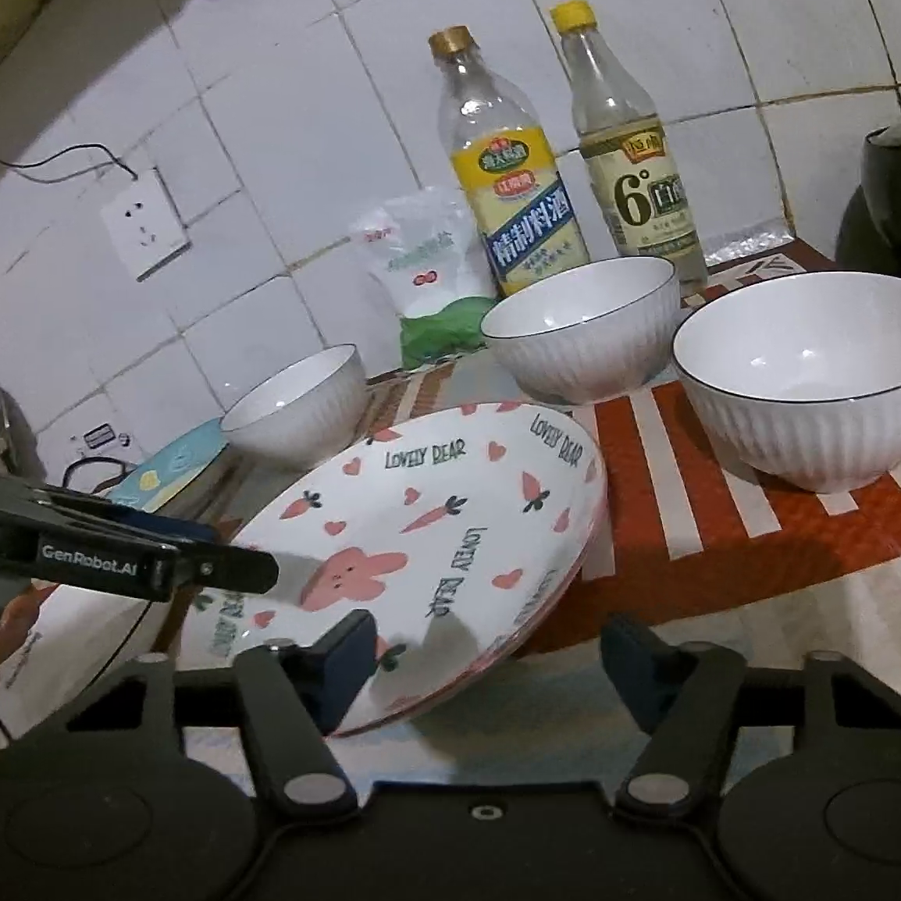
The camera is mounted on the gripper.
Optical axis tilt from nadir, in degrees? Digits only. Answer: 64
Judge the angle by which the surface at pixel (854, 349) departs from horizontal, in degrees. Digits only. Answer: 58
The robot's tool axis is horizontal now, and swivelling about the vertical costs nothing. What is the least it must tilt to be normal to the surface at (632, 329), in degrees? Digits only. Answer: 12
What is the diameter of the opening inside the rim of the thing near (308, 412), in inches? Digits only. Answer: 4.3
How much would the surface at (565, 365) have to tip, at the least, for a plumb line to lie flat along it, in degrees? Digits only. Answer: 24
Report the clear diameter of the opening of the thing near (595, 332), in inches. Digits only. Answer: 4.4
